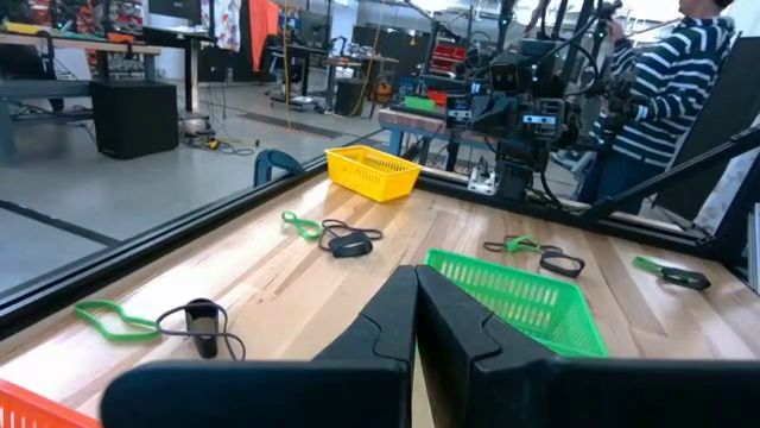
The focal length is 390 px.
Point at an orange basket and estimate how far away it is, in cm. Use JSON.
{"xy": [27, 409], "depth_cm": 18.3}
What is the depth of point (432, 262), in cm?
39.4
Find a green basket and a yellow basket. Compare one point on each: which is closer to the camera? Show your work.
Green basket: at (537, 302), depth ~ 38.4 cm
Yellow basket: at (368, 170), depth ~ 64.7 cm
Depths: 38.4 < 64.7
Answer: green basket
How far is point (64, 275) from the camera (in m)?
0.326
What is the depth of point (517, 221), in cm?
68.0
